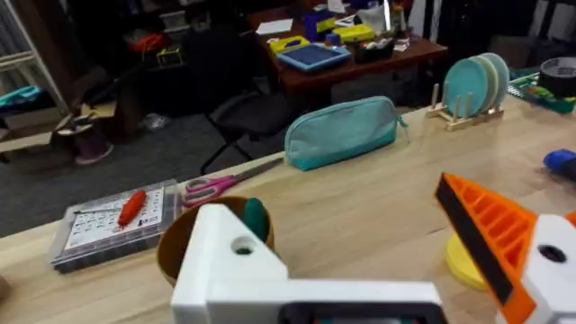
- the teal pouch at column 343, row 130 end-to-end length: 235 mm
- object width the teal pouch at column 343, row 130: 106 mm
